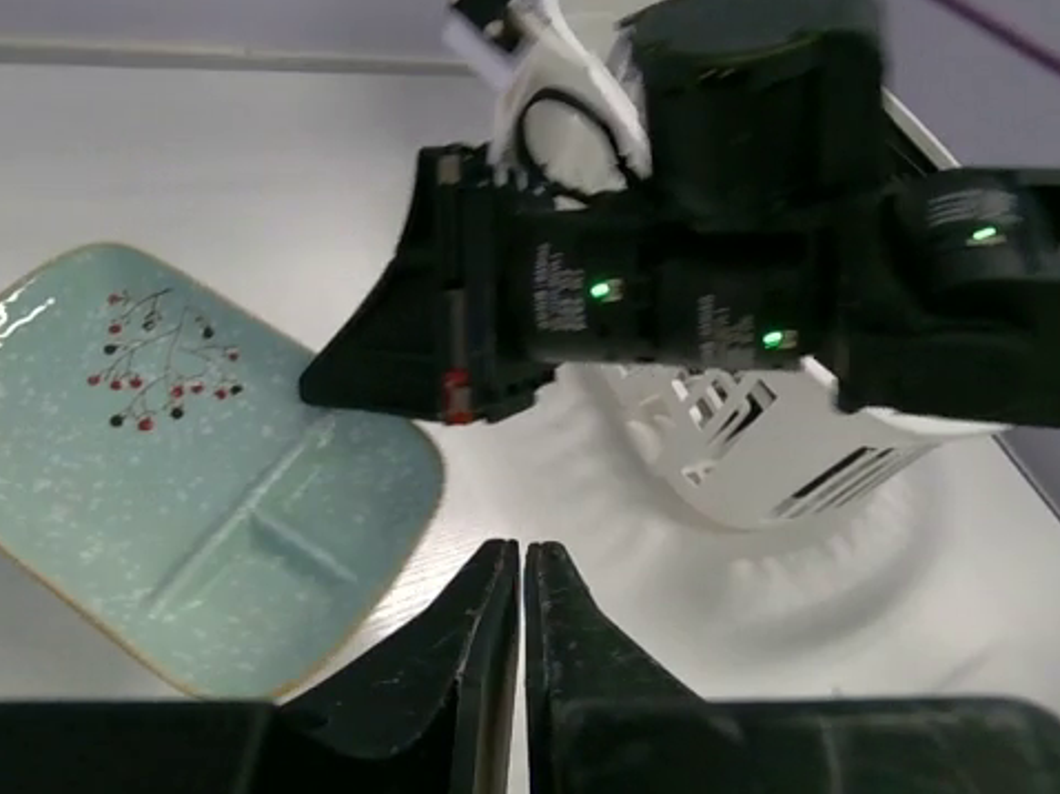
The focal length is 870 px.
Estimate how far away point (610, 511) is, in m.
0.534
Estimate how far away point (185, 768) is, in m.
0.032
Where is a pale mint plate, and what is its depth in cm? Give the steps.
Position in the image: (111, 424)
Endpoints: (56, 594), (265, 327)
Span in the image = √((265 − 56)² + (594 − 327)²) = 339 px
True span ≈ 13.4 cm
Distance from the camera = focal length × true span ÷ span in the image = 870 × 13.4 ÷ 339 = 34.4 cm
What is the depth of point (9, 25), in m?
0.575
